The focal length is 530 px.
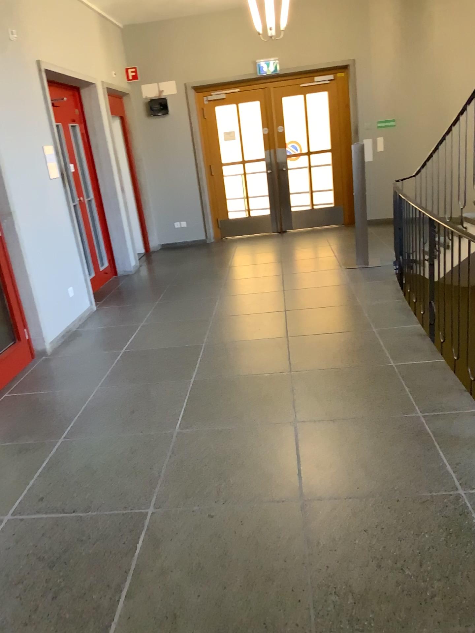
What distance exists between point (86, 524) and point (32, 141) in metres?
3.50

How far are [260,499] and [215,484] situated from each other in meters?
0.25

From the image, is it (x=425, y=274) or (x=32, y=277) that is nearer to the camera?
(x=425, y=274)

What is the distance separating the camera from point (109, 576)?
205 cm

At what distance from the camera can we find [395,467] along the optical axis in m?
2.49

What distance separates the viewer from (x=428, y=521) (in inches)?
84.1

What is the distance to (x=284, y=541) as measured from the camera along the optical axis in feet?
6.97

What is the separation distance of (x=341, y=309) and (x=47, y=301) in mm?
2603

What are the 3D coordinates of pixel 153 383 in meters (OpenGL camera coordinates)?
(-0.58, -0.52, -3.70)

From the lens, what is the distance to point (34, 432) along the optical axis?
323cm

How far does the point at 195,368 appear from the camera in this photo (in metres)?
3.87

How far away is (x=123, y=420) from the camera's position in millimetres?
3242

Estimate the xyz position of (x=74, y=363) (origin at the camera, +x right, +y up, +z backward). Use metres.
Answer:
(-1.32, -0.44, -4.27)

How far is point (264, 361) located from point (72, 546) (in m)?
1.96

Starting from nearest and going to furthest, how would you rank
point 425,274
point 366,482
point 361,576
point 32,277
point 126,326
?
point 361,576 < point 366,482 < point 425,274 < point 32,277 < point 126,326

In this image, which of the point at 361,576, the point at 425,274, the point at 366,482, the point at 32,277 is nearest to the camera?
the point at 361,576

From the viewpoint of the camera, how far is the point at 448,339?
345 centimetres

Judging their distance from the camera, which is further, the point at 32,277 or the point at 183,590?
the point at 32,277

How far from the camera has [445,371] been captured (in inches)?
133

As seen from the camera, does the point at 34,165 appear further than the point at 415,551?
Yes

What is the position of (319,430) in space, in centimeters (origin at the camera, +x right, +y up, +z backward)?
(45, -66, -288)

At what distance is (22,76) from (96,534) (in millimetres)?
3815

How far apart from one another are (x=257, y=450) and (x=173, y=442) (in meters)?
0.49
